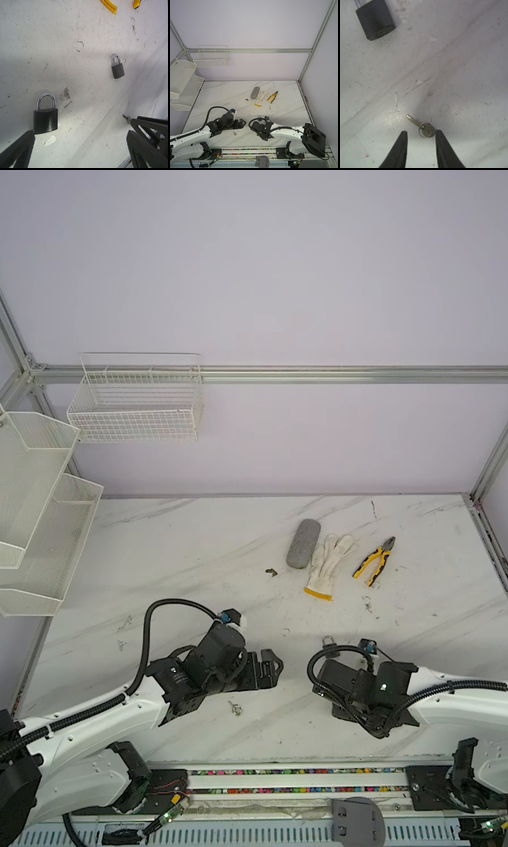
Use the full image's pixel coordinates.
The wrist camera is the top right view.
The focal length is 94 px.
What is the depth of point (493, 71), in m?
0.101
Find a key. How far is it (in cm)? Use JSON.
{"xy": [419, 124], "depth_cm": 11.5}
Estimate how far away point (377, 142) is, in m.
0.123
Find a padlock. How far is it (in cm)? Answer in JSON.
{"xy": [375, 20], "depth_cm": 9.3}
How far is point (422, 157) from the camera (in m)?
0.120
